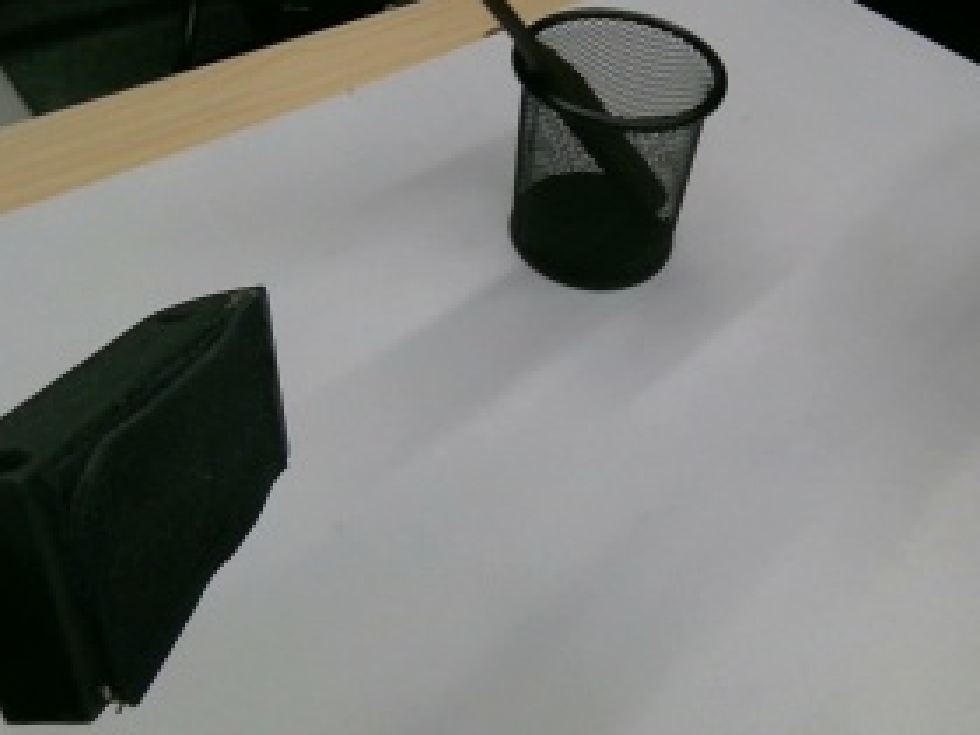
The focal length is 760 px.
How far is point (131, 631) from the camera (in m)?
0.065
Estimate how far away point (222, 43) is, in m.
1.471
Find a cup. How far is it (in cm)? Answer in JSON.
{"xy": [610, 138], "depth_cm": 29.6}
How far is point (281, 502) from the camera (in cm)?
27.4
